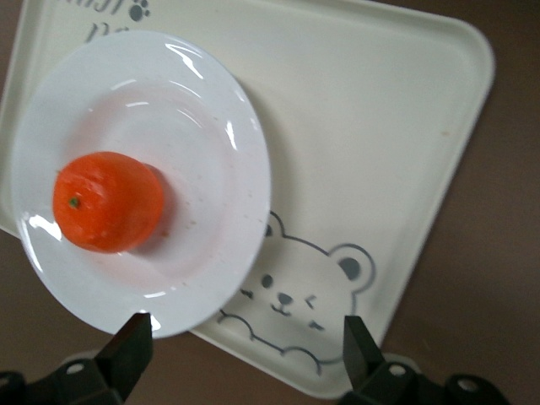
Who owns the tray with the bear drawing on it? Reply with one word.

Unknown

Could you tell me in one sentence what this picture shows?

An orange fruit sits on a white plate, which rests on a cream tray decorated with a winking cartoon bear, with two dark gripper fingers at the bottom edge.

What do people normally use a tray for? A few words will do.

Carrying food and dishes

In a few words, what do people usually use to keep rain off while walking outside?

An umbrella or a raincoat

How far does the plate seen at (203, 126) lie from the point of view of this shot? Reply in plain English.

That's 24.6 cm.

